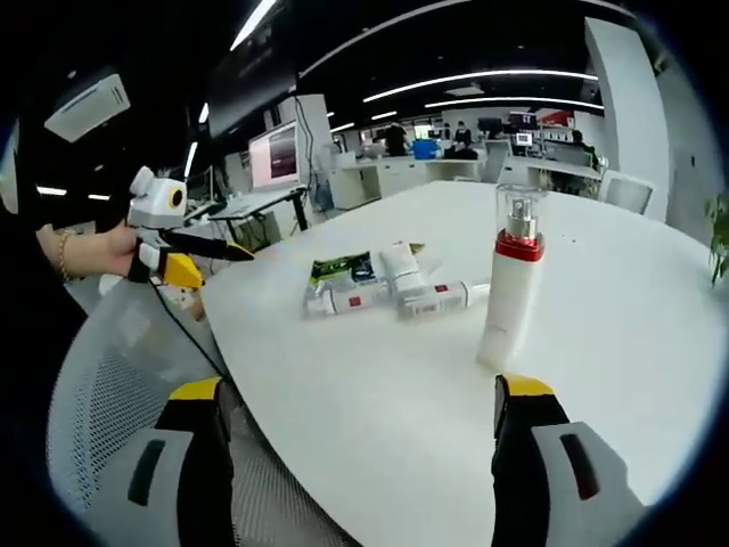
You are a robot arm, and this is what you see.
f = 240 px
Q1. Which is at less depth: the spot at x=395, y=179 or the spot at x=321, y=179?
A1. spot at x=395, y=179

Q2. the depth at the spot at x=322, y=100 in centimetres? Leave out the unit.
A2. 412

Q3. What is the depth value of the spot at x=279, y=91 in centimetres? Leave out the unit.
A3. 53

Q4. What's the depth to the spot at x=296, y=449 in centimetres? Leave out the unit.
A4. 17

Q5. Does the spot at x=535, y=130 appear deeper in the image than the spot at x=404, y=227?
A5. Yes

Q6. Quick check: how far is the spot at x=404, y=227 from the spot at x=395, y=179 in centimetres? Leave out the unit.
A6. 254

